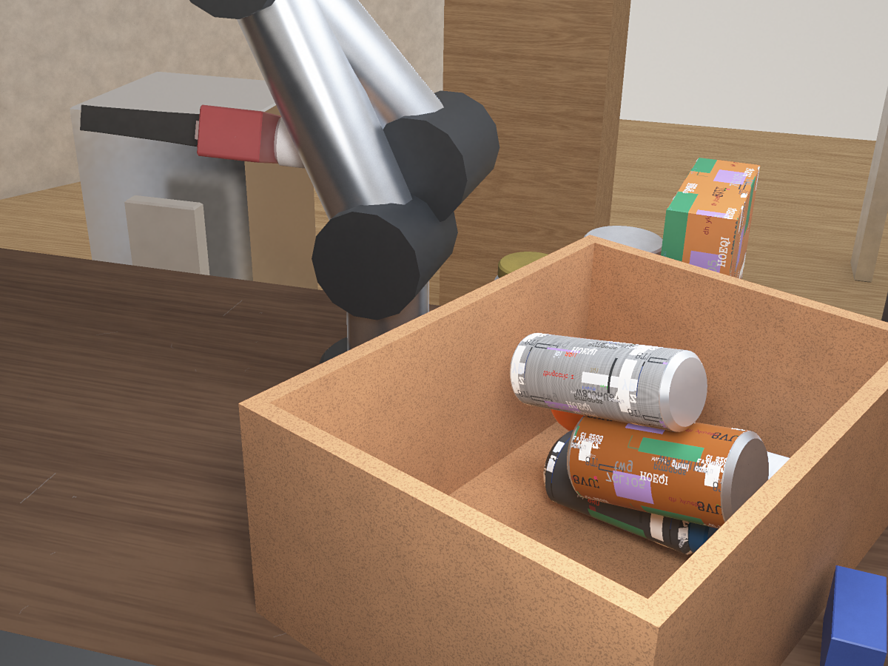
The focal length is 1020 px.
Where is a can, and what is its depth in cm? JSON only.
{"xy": [667, 468], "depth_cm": 66.0}
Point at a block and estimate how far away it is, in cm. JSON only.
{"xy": [855, 620], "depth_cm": 65.0}
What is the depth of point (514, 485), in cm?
85.4
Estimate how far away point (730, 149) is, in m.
4.77
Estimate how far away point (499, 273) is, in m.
1.01
